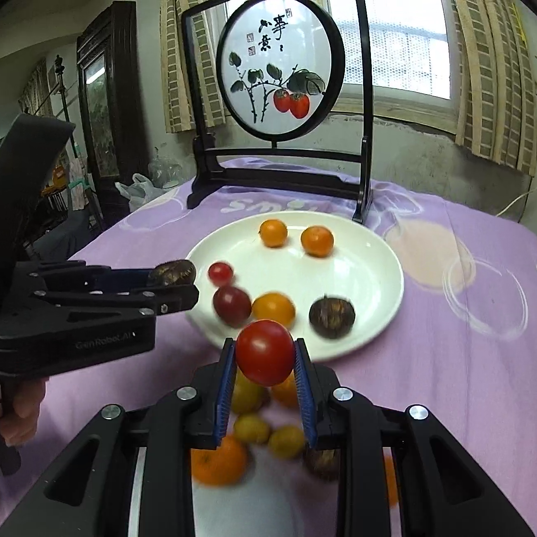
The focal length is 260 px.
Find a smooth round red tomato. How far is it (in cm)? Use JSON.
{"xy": [264, 351], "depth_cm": 10.6}
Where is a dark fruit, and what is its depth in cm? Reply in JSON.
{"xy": [331, 314], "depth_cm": 22.3}
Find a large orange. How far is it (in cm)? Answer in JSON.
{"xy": [221, 466], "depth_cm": 13.2}
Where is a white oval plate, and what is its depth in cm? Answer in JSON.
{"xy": [361, 271], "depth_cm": 29.9}
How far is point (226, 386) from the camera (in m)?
0.088
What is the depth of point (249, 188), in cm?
53.0
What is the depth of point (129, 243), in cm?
40.8
